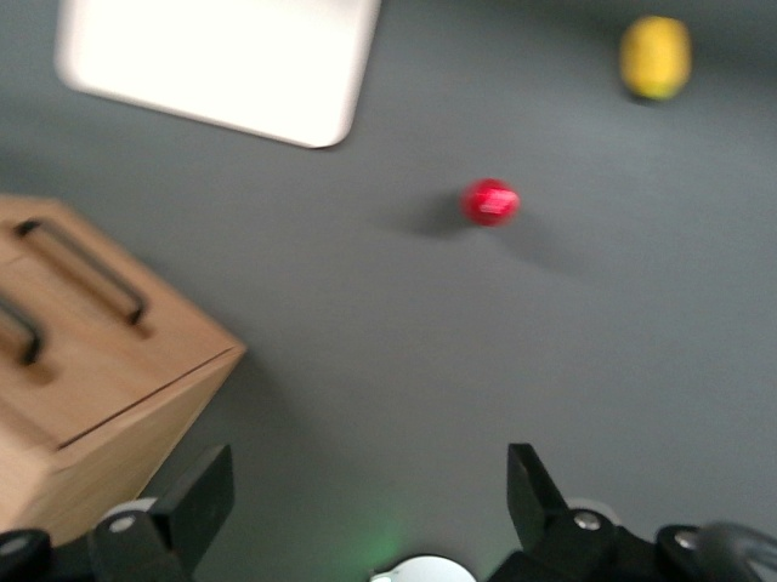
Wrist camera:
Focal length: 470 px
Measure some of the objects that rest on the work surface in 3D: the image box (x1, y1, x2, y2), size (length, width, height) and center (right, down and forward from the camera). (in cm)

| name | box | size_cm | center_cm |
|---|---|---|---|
| yellow lemon | [620, 16, 691, 101] | [9.1, 8.5, 2.8] | [32.2, -27.6, 54.6] |

